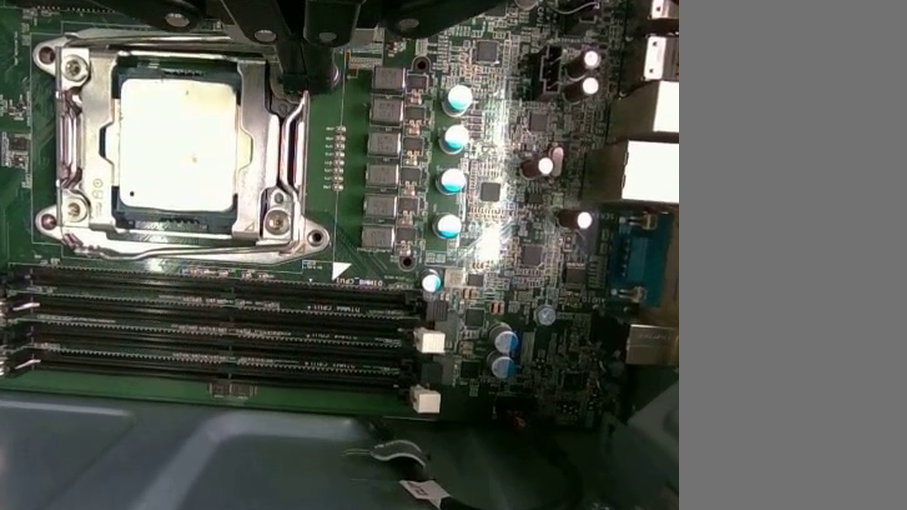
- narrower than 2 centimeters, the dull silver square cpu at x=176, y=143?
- No.
